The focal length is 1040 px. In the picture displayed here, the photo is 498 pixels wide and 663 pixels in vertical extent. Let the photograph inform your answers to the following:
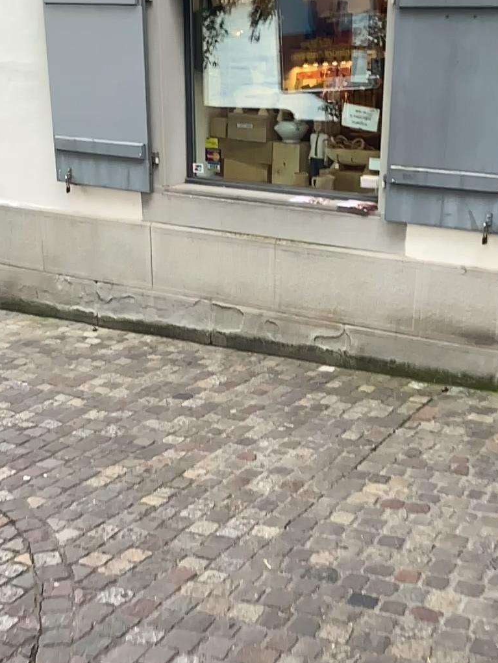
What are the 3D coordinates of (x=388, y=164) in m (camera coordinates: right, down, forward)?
(0.67, -0.80, 5.03)

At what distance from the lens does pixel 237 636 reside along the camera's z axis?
291 cm

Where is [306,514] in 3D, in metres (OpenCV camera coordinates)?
(0.20, 0.66, 3.68)

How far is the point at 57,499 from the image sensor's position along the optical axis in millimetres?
3895

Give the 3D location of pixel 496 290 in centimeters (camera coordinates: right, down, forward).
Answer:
(118, -19, 500)

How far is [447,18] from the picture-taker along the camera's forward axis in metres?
4.70

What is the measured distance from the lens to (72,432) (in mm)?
4568

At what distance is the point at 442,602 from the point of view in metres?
3.06

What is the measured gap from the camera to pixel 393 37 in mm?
4859

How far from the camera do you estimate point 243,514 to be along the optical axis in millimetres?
3707

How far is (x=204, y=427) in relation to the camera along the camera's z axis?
15.0 ft

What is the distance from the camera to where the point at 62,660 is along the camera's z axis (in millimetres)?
2809
